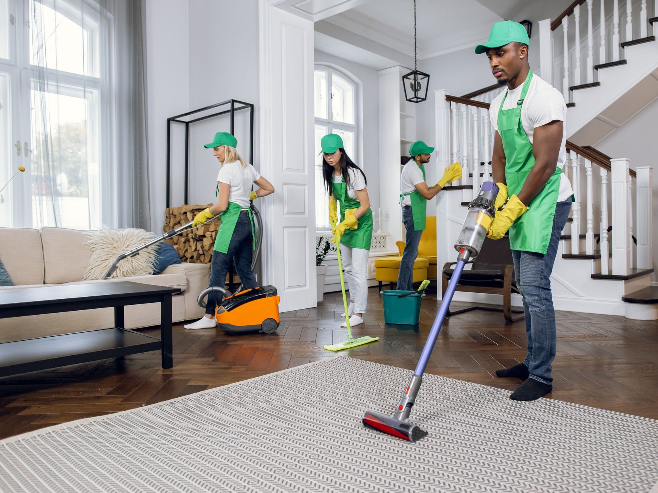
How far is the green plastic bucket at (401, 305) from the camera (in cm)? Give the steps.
Opposite edges: (382, 306), (421, 306)
Physical size ≈ 27.1 cm
Size in the image = 421 − 382 = 39 px
Focal length ≈ 500 px
Depth = focal length × physical size / size in the image = 500 × 27.1 / 39 = 347.4 cm
